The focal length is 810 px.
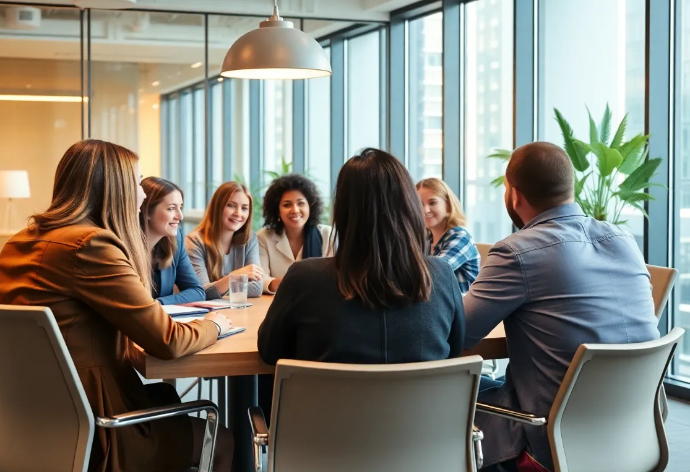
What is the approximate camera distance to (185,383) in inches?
197

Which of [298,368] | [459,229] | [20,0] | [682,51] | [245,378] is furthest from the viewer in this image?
[20,0]

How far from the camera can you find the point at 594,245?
7.12 ft

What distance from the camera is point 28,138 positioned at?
22.4 feet

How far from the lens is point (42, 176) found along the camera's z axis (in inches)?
271

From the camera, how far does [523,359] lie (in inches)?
85.3

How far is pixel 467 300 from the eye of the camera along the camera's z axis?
218 cm

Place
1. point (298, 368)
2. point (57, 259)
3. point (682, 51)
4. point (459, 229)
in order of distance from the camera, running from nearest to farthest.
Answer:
1. point (298, 368)
2. point (57, 259)
3. point (459, 229)
4. point (682, 51)

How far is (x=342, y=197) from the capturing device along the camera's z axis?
1.89 m

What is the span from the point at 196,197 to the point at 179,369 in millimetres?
5435

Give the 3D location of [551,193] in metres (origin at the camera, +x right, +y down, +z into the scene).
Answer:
(0.57, -0.12, 2.24)

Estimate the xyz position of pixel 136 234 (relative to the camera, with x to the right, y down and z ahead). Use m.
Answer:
(-0.56, 0.00, 2.18)

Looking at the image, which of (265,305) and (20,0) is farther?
(20,0)

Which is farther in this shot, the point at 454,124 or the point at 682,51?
the point at 454,124

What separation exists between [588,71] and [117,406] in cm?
442

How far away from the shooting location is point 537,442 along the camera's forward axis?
6.71ft

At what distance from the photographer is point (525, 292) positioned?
210 centimetres

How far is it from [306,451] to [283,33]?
80.1 inches

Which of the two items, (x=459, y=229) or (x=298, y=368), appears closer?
(x=298, y=368)

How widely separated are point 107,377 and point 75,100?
17.6ft

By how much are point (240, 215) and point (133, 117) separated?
359cm

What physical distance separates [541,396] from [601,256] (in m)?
0.41

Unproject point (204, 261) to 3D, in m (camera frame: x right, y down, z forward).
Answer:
(-0.67, 0.12, 3.86)
